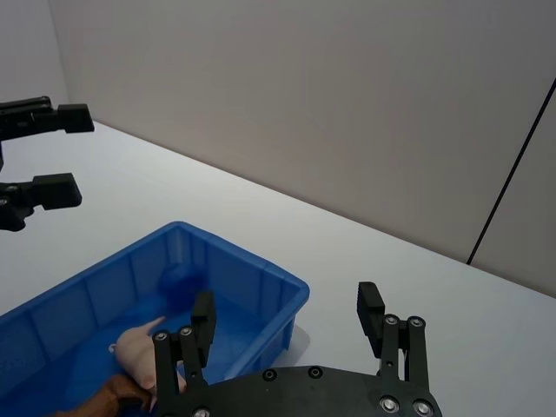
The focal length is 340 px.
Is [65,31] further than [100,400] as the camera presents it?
Yes

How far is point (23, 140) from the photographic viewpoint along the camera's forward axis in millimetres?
710

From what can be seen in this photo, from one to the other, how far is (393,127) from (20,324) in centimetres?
45.7

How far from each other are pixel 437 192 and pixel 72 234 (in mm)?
505

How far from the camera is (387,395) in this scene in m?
0.110

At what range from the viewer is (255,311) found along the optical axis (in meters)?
0.364

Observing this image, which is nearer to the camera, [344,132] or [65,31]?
[344,132]

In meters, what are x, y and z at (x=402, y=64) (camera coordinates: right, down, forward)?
(0.159, -0.181, 0.427)

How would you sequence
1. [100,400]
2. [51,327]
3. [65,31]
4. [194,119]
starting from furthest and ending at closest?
1. [65,31]
2. [194,119]
3. [51,327]
4. [100,400]

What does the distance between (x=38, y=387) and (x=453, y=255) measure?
50.2cm

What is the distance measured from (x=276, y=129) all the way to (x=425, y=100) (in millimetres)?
234

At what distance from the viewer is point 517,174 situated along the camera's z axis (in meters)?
0.403

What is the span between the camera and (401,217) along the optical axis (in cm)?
50.9

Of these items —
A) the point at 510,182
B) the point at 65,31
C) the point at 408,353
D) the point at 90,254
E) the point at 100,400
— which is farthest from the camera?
the point at 65,31

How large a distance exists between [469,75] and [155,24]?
529 mm

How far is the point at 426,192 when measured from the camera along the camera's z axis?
47.2cm

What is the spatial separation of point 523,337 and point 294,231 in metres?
0.302

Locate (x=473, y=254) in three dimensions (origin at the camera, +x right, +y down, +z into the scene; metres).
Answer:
(0.272, 0.063, 0.470)

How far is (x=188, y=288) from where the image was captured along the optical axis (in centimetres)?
38.7

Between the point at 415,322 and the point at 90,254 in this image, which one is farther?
the point at 90,254

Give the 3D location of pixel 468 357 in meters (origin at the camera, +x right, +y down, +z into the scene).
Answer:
(0.196, 0.152, 0.346)

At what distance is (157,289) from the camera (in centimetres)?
38.3

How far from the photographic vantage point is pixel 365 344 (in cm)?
35.1
